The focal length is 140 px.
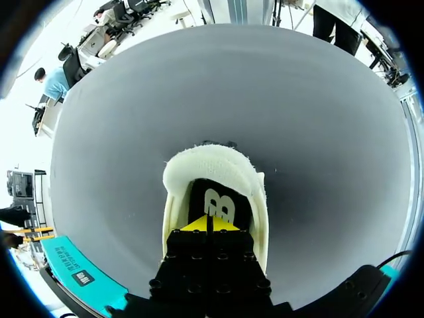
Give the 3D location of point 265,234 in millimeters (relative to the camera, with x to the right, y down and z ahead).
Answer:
(38, 49, 82)

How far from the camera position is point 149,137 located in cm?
19.8

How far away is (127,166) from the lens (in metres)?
0.201

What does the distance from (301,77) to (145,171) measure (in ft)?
0.975

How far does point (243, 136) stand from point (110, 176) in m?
0.234

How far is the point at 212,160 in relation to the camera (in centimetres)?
6.2

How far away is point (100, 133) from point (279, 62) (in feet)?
1.243

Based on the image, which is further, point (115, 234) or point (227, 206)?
point (115, 234)

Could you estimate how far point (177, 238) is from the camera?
7.1 centimetres

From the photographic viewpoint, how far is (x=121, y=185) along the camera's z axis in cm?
20.0

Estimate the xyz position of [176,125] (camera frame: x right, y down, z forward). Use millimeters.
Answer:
(-50, -54, 192)

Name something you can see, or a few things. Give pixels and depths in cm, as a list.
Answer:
- black insole [220, 202]: 11.4 cm
- fuzzy white collar [212, 160]: 6.2 cm

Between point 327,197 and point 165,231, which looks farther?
point 327,197

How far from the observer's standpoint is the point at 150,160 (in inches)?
7.60

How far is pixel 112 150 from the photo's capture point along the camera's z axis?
8.40 inches

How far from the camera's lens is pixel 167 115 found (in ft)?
0.648

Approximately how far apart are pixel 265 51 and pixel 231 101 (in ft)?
0.464

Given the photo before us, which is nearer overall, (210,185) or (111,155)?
(210,185)
